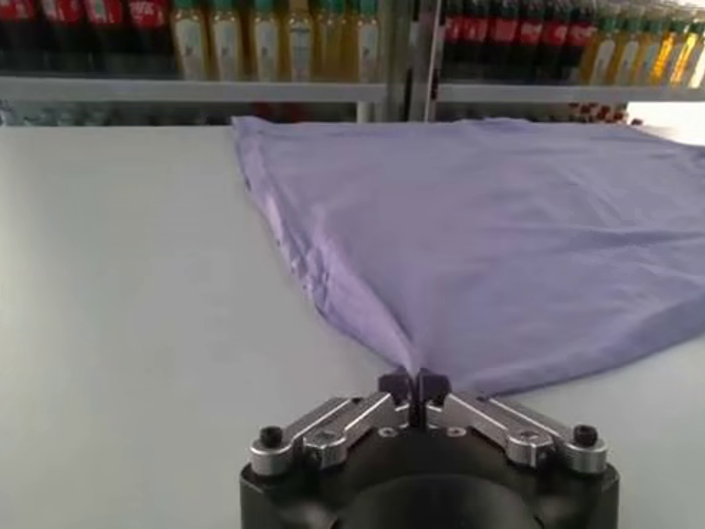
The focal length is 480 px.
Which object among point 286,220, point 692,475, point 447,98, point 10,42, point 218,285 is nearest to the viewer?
point 692,475

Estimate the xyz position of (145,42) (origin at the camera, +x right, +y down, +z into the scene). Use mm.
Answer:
(-403, -434, 958)

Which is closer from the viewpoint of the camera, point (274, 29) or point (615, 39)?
point (274, 29)

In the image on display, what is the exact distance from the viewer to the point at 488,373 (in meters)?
0.256

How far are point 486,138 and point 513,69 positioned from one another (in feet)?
2.411

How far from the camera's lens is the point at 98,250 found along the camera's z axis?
0.312 meters

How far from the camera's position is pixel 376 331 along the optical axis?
0.267m

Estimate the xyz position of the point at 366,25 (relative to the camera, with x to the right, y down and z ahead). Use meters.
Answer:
(0.032, -0.509, 1.015)

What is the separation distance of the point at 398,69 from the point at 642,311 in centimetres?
86.4

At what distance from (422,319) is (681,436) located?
0.471 ft

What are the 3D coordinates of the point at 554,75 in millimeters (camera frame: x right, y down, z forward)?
(516, -480, 1177)

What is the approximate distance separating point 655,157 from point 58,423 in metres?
0.628

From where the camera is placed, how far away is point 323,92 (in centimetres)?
105.9

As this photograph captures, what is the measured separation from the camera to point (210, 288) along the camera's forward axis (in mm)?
289

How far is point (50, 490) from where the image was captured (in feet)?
0.597

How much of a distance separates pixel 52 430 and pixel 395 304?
0.586 feet

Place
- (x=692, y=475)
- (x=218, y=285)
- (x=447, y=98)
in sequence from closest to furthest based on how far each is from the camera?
(x=692, y=475)
(x=218, y=285)
(x=447, y=98)

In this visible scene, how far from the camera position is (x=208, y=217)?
0.357 m

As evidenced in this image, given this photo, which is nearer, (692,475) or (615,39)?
(692,475)

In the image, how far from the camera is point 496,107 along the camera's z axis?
136.1 centimetres

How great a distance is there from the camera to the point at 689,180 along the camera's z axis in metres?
0.502

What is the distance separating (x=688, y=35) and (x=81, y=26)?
1419 mm

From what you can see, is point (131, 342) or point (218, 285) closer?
point (131, 342)
